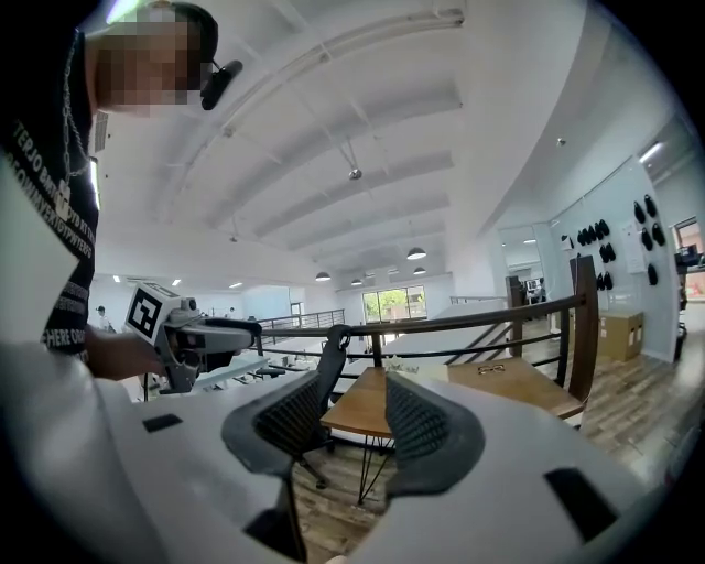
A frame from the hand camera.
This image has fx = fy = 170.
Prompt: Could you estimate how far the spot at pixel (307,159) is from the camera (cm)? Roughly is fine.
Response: 223 centimetres, roughly.

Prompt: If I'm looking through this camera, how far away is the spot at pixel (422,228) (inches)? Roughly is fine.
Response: It's roughly 212 inches from the lens.

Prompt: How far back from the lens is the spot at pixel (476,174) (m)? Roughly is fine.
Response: The camera is 1.88 metres from the spot at pixel (476,174).

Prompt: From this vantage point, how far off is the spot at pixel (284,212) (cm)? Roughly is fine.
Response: Looks like 400 centimetres.

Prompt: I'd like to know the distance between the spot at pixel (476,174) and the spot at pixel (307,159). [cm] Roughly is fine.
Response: Straight line: 262 centimetres.

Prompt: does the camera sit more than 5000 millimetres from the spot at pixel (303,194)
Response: no

